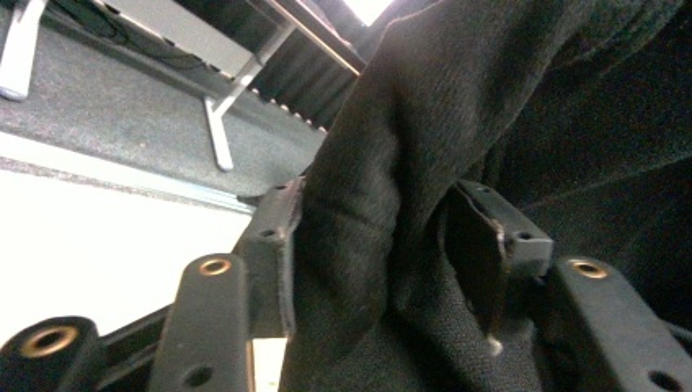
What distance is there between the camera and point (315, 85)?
2.34 meters

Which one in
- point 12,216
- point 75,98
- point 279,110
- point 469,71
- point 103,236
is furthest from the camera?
point 279,110

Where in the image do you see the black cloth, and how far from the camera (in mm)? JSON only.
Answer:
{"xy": [384, 203], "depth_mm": 87}

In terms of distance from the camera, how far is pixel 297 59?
7.045ft

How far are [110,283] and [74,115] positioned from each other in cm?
113.4

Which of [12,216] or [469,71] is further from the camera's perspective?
[12,216]

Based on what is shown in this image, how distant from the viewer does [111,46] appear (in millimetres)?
1529

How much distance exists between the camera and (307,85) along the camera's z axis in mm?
2319

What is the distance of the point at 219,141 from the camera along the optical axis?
162.5 centimetres

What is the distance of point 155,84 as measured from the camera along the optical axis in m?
1.59

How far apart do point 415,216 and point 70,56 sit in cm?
170.1

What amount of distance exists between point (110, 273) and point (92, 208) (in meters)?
0.08

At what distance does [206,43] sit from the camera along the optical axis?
149.4cm

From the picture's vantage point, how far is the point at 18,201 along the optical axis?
0.32 metres

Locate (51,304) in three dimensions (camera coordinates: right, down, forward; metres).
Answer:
(-0.241, 0.088, 0.287)

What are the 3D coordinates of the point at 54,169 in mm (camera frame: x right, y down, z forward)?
(-833, -78, 1004)

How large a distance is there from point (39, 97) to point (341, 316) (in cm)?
145.7

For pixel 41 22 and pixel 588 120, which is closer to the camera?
pixel 588 120
